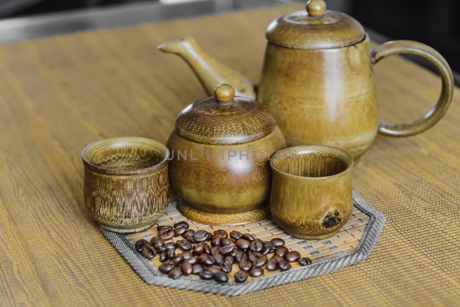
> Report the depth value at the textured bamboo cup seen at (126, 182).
23.9 in
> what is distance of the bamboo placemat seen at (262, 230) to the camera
25.1 in
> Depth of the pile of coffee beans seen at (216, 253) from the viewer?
23.7 in
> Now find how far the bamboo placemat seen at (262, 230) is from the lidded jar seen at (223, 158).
2.5 in
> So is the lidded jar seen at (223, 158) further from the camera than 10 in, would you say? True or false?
True
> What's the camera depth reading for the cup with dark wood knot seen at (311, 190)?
23.5 in
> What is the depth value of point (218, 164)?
24.2 in
